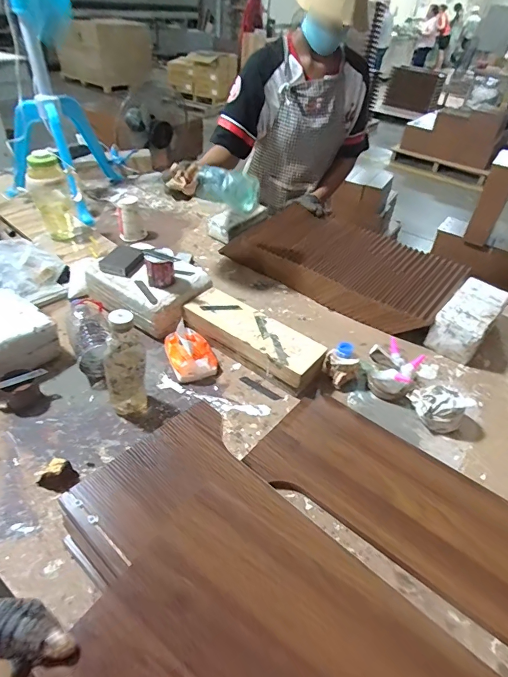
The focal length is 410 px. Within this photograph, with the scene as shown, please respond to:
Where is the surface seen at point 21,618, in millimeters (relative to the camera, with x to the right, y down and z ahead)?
(-226, 273, 395)

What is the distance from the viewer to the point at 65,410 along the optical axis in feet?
2.562

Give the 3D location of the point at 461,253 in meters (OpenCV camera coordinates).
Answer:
(1.192, -0.490, 2.329)

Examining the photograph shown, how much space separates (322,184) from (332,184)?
58 millimetres

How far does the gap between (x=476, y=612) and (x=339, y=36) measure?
1.409 m

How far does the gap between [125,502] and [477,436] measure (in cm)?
67.8

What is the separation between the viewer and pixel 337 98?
1.259 metres

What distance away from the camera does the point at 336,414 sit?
0.822 metres

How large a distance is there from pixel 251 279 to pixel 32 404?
0.643 m

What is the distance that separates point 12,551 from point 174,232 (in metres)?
1.007

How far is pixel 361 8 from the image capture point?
1.047 m

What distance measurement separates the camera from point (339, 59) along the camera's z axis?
49.09 inches

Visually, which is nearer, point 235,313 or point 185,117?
point 235,313

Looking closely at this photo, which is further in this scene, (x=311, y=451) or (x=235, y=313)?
(x=235, y=313)

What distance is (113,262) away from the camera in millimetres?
977

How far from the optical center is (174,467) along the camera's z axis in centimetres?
58.5

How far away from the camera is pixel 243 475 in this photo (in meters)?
0.592

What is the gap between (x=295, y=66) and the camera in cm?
120.6

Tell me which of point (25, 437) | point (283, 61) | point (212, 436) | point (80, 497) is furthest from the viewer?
point (283, 61)

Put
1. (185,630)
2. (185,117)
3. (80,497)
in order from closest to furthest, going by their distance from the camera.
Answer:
(185,630) → (80,497) → (185,117)

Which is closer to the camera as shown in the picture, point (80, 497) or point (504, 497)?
point (80, 497)

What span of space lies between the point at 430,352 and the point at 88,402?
30.57 inches

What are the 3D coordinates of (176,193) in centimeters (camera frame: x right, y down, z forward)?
(-19.2, -35.6, 99.9)
